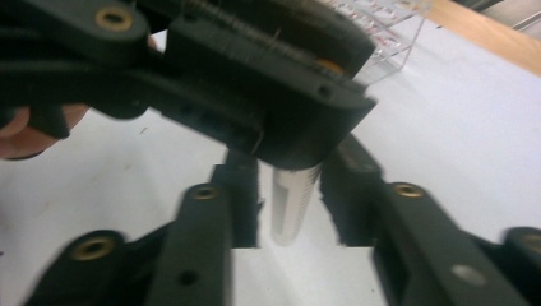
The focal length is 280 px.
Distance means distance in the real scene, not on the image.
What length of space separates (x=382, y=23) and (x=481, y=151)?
5.43 inches

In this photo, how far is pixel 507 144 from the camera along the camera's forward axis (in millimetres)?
238

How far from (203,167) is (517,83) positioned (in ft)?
1.053

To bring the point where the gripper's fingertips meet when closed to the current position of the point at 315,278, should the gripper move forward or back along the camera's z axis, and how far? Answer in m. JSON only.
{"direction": "forward", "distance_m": 0.071}

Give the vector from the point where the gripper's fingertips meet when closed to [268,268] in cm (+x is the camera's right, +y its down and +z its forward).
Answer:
(-1.0, 7.2, 7.6)

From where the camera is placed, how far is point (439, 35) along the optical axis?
330mm

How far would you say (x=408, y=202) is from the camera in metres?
0.067

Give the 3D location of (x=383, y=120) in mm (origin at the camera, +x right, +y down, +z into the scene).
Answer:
(106, -30, 258)

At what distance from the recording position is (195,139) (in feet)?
0.838

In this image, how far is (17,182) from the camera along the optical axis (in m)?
0.235

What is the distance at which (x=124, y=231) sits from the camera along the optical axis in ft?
0.682

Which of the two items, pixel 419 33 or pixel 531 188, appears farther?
pixel 419 33

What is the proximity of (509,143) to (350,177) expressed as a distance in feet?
0.813

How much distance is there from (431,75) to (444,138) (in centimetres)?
8.3

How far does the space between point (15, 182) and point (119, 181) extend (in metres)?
0.090

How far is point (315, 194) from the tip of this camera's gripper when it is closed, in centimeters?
11.4

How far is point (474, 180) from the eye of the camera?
22.0 centimetres

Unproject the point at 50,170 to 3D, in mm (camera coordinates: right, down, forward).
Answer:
(-192, 15, 241)

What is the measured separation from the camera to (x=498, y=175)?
22.2 centimetres

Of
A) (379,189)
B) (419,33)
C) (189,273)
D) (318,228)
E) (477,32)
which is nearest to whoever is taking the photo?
(189,273)

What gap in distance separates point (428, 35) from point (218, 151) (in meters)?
0.287

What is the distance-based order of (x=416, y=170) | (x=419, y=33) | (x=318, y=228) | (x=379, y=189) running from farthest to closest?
(x=419, y=33) → (x=416, y=170) → (x=318, y=228) → (x=379, y=189)

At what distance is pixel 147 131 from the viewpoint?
262 mm

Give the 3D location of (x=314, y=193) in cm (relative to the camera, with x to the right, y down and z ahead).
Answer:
(3.5, 3.2, 22.0)

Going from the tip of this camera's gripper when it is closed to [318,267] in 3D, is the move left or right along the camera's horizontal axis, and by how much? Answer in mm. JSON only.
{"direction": "right", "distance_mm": 24}

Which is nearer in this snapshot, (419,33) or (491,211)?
(491,211)

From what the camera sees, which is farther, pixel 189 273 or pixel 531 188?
pixel 531 188
